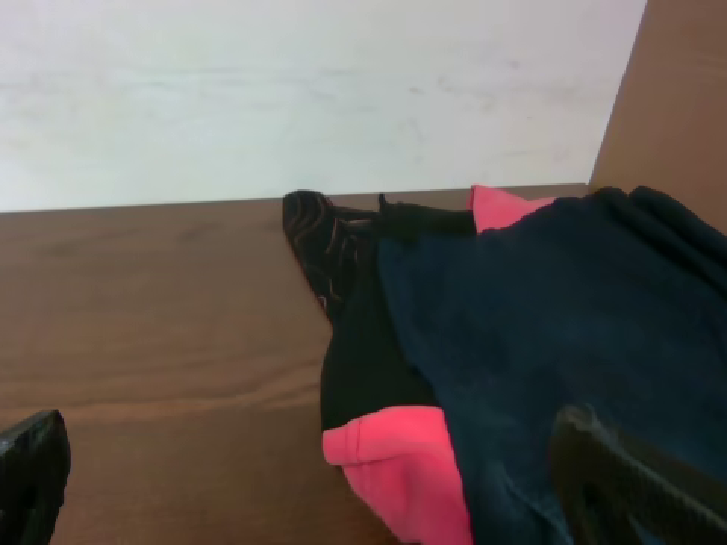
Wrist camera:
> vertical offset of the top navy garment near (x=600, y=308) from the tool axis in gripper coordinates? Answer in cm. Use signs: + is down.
10.4
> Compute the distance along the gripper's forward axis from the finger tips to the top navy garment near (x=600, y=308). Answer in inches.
9.7
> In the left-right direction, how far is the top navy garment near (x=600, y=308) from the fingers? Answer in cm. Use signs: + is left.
-21.7
